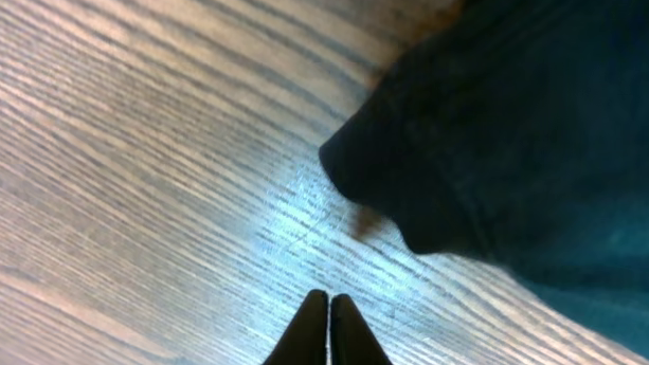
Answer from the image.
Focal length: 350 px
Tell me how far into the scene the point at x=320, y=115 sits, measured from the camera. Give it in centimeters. 9.5 cm.
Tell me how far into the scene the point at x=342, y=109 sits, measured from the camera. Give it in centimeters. 9.3 cm.
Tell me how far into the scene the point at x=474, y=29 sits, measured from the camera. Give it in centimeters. 7.7 cm.
